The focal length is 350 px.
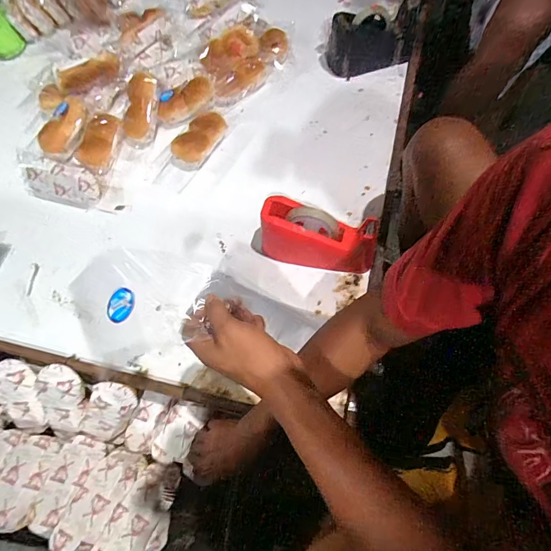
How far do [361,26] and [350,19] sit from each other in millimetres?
36

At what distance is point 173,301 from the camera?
2.163ft

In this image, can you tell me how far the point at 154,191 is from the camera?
77.5 centimetres

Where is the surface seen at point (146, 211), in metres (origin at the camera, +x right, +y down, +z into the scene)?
(-0.266, -0.131, 0.757)

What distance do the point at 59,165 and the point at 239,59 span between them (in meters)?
0.48

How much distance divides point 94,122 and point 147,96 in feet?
0.43

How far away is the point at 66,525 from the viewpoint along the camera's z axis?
0.52m

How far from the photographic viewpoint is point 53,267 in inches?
27.96

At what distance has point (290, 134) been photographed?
0.86 m

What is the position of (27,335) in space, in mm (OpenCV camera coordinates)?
(-440, 110, 641)

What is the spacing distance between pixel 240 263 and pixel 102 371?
29.9 centimetres

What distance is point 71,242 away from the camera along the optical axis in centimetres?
73.4

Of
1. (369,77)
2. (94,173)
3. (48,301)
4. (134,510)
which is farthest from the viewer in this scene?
(369,77)

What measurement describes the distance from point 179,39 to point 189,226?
1.960 ft

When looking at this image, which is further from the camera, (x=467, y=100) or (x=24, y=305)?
(x=467, y=100)

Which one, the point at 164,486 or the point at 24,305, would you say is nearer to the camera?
the point at 164,486

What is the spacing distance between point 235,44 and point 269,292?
62.4cm

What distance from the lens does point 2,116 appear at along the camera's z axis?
0.92 metres

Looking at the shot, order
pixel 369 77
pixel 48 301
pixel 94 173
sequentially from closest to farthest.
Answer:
1. pixel 48 301
2. pixel 94 173
3. pixel 369 77

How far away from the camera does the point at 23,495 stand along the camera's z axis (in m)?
0.56

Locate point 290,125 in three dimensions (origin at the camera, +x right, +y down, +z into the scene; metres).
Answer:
(0.041, -0.365, 0.877)

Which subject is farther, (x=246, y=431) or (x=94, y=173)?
(x=94, y=173)

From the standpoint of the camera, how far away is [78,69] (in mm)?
810
